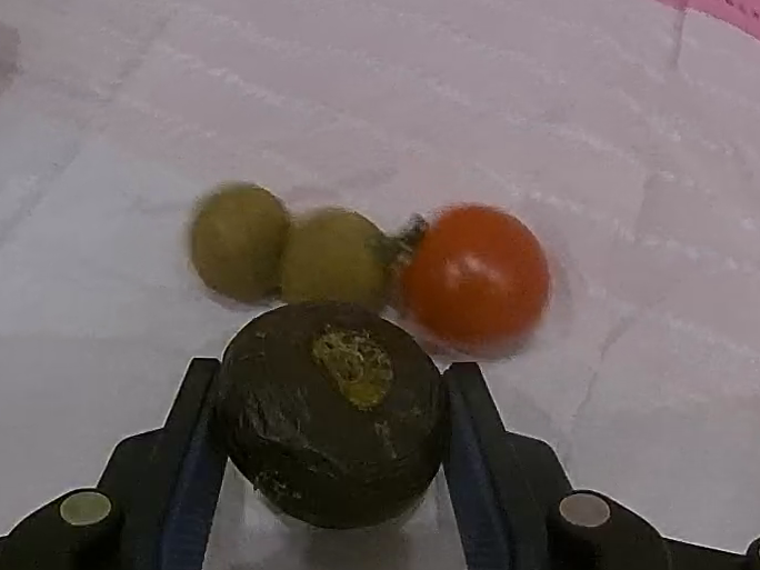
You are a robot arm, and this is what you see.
Question: Looking at this photo, is the red tomato or the dark avocado @ x=330, y=403 farther from where the picture was taken?
Answer: red tomato

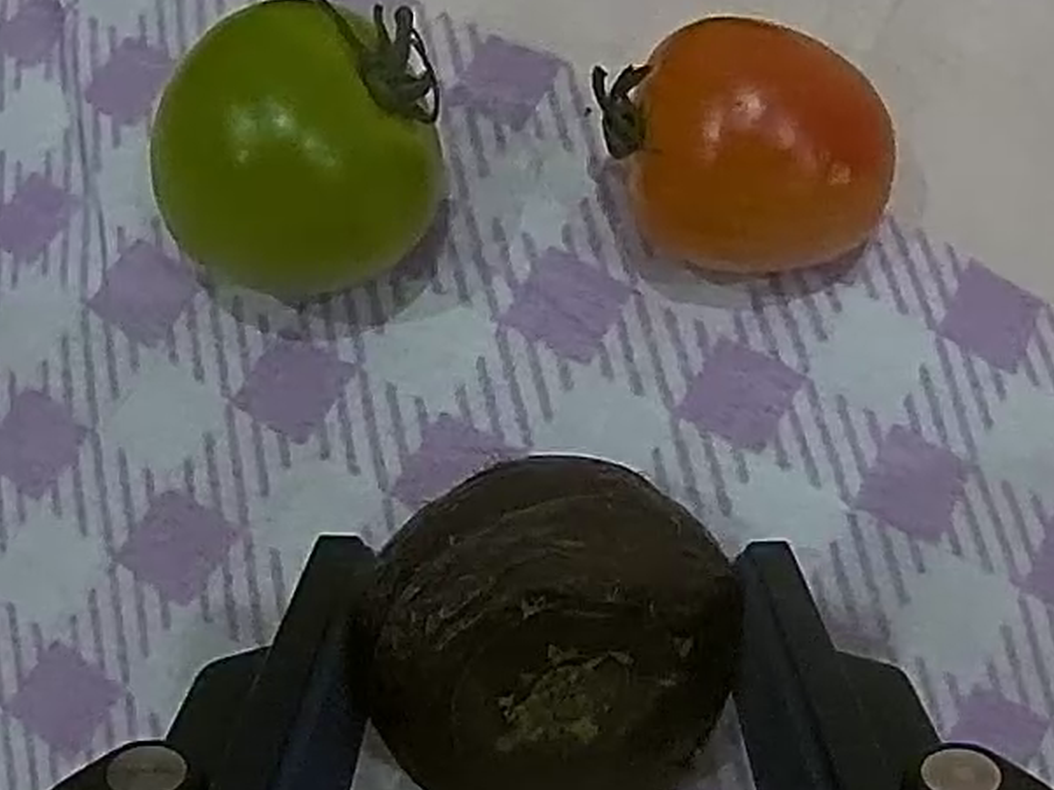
Question: Looking at this photo, is the green tomato @ x=295, y=125 or the dark wrinkled fruit @ x=547, y=622 farther from where the picture was taken?
Answer: green tomato

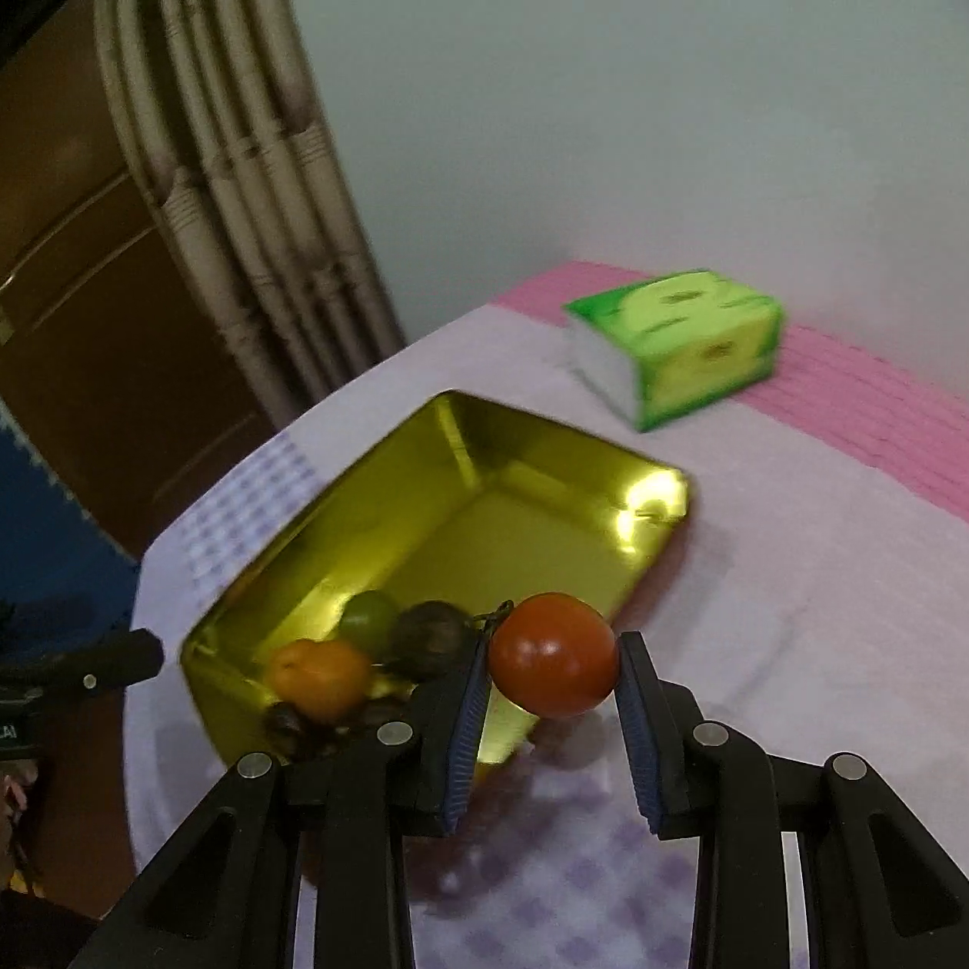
Question: Looking at this photo, is the tomato @ x=554, y=660 or the green tissue pack farther from where the picture was taken?
Answer: green tissue pack

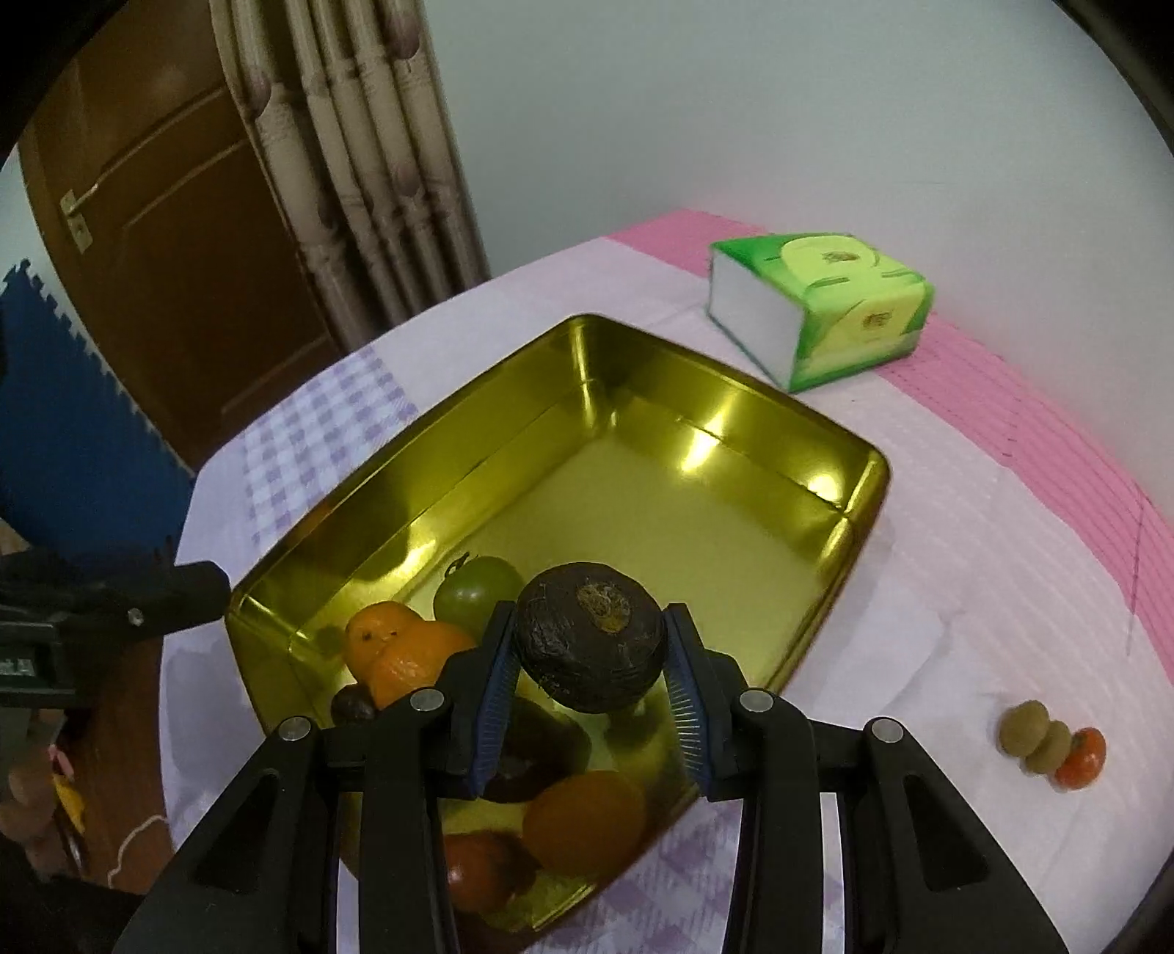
Question: Looking at this photo, is the dark avocado @ x=588, y=641 or the green tissue box farther from where the picture was taken?
Answer: green tissue box

